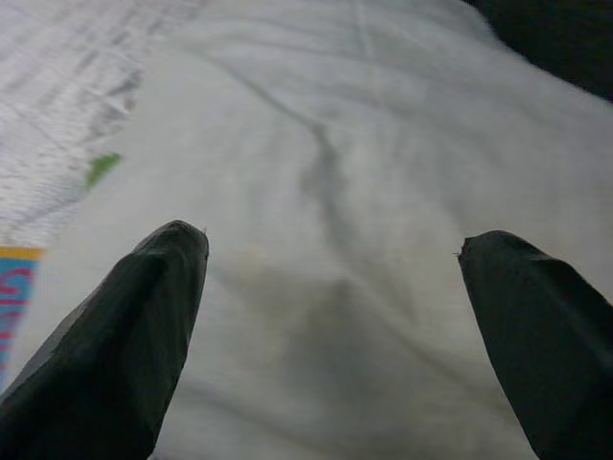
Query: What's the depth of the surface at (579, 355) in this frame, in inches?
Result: roughly 2.4 in
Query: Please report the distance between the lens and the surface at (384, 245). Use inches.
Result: roughly 5.2 in
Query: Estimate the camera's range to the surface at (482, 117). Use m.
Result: roughly 0.165 m
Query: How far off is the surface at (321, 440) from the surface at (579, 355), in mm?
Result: roughly 91 mm
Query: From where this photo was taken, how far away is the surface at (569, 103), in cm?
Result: roughly 17.7 cm
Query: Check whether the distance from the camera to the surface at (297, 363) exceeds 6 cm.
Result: yes
